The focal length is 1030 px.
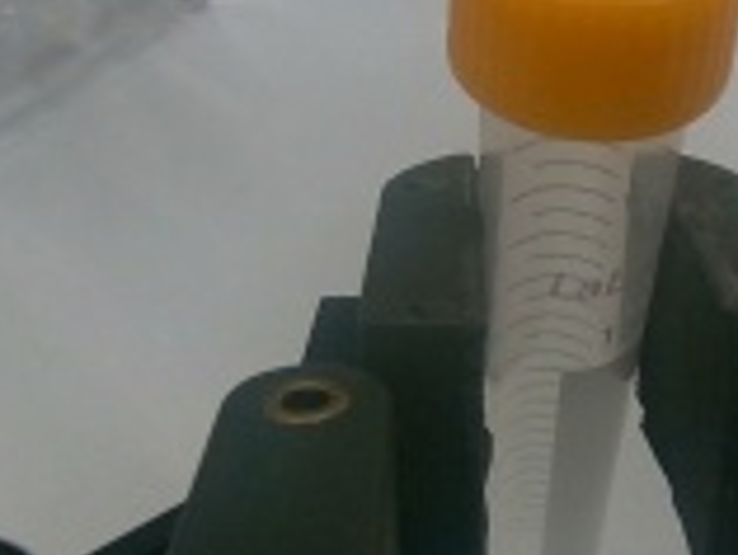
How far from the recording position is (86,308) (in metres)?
0.232

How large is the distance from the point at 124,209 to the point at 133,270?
0.77 inches

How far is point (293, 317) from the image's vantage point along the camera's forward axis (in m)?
0.225

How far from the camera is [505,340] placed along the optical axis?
88 mm

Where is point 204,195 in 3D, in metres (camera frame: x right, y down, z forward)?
(-0.038, -0.020, 0.250)

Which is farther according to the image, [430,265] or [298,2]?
[298,2]

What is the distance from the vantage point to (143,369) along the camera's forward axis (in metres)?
0.220

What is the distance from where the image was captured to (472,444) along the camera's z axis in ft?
0.255

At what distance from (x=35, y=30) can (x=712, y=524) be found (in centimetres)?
23.4

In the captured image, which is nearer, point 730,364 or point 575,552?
point 730,364

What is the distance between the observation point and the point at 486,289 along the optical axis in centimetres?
8.1

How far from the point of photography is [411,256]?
0.275 feet

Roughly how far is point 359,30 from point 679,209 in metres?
0.208

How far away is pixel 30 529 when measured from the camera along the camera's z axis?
0.200m

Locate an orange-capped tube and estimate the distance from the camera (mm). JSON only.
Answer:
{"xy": [580, 232], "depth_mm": 73}

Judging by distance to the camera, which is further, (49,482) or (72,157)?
(72,157)

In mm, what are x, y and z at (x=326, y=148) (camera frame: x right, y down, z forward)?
(-10, -32, 256)

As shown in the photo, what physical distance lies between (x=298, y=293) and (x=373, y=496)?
6.51 inches
